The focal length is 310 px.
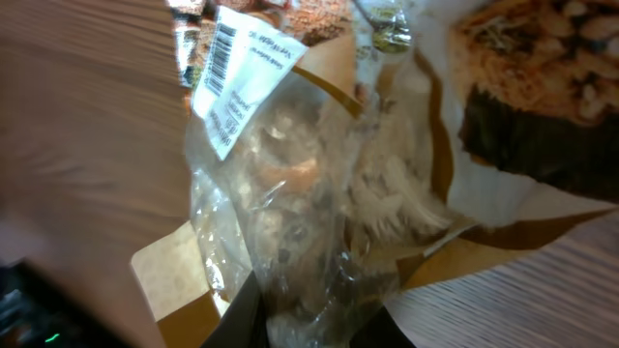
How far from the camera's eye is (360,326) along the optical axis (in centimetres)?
6.4

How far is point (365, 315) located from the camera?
0.216 ft

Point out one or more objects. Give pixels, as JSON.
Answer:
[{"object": "white barcode label", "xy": [237, 72]}, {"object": "bag", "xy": [319, 193]}]

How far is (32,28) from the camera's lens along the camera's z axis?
0.244m

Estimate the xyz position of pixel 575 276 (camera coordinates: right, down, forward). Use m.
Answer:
(0.101, 0.039, 0.116)

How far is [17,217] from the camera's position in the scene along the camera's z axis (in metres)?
0.399

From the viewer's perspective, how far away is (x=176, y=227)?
0.231 meters

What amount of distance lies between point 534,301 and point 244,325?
0.125 m

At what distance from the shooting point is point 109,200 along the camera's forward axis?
0.883 feet

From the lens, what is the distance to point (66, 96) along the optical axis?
251 mm

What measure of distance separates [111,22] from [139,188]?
11.5 centimetres

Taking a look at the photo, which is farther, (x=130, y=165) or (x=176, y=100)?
(x=130, y=165)

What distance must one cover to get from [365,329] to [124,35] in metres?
0.218

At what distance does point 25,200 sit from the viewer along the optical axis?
0.368 meters

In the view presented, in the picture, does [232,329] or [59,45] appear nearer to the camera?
[232,329]

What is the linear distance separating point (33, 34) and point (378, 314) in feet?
1.062

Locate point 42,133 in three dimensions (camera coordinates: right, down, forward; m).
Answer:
(-0.250, -0.037, 0.294)
